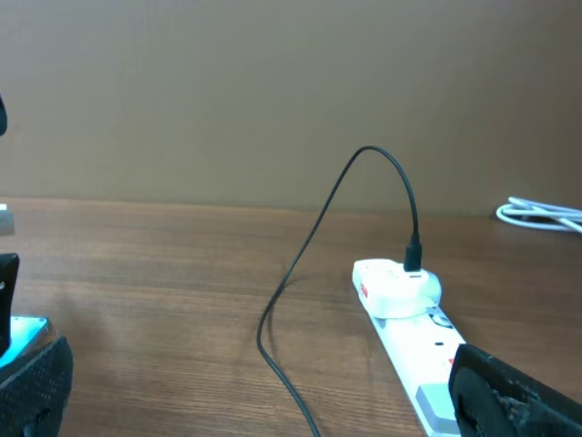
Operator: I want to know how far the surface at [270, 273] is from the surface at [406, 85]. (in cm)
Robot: 33.1
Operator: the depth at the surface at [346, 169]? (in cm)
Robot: 61.7
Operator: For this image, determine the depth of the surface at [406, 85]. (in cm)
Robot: 56.9
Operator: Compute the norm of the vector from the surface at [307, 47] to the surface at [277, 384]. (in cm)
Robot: 43.6
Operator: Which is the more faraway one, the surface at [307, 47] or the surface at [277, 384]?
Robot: surface at [307, 47]
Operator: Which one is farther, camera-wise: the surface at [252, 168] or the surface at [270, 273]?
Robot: surface at [252, 168]
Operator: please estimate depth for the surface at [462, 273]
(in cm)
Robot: 49.3
